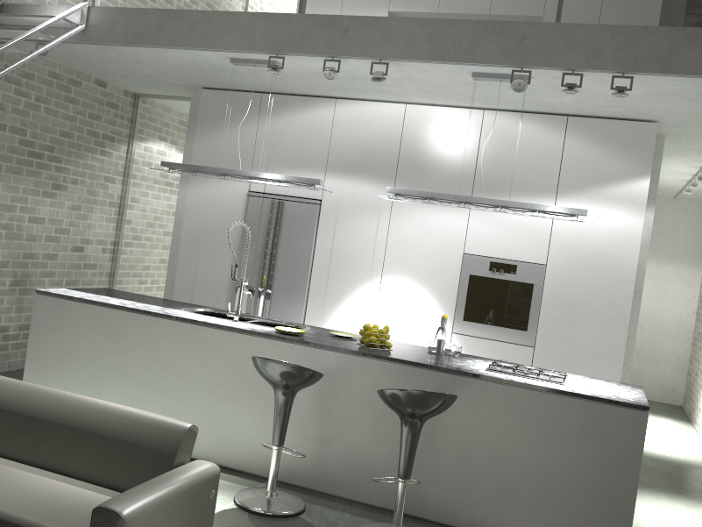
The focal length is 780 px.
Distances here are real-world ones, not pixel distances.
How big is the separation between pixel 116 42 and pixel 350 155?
2.27 meters

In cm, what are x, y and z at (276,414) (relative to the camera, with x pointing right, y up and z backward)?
(-46, -92, -477)

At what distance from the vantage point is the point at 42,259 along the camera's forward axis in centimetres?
754

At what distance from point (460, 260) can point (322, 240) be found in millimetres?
1296

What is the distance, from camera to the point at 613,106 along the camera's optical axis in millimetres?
6073

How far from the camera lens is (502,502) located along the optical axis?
481 centimetres

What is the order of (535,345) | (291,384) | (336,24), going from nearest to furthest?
(291,384), (336,24), (535,345)

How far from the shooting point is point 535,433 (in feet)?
15.6

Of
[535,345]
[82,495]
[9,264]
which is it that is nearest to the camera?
[82,495]

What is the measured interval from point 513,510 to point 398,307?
2518 mm

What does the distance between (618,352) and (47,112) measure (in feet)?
18.3

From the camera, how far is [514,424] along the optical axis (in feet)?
15.8

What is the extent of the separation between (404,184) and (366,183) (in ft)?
1.15

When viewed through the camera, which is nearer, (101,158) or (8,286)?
(8,286)

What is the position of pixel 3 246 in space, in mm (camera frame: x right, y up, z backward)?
(-3192, 152, -7000)

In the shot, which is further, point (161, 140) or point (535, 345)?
point (161, 140)

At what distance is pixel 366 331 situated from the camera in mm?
5393

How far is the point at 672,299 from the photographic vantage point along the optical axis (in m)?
11.6

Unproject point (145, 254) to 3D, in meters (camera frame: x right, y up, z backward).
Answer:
(-2.28, 0.10, -8.53)

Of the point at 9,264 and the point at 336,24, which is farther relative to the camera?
the point at 9,264

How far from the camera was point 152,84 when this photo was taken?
25.9ft

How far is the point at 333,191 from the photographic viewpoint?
7.19 meters

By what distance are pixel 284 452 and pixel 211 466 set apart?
140cm
